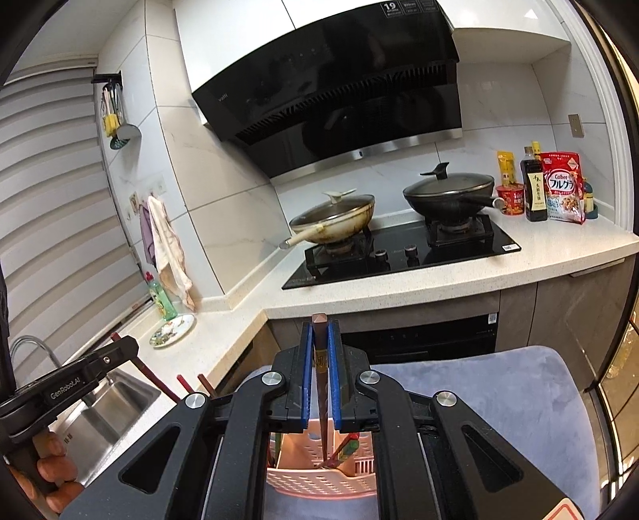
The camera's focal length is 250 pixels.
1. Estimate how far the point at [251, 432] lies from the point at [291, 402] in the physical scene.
2.0 cm
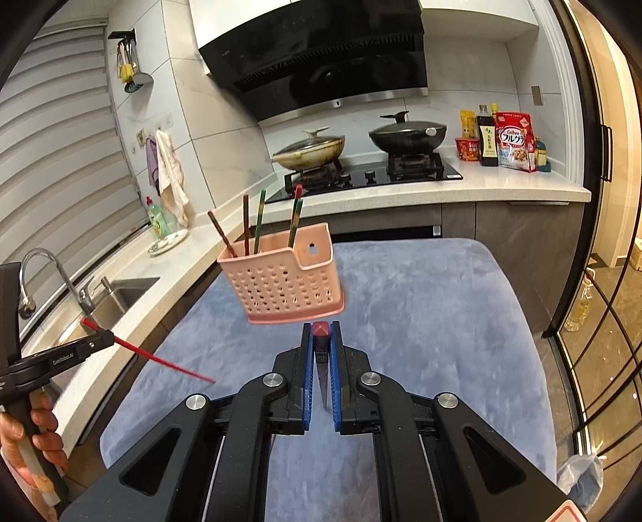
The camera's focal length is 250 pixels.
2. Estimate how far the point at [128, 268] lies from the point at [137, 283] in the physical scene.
27.8 cm
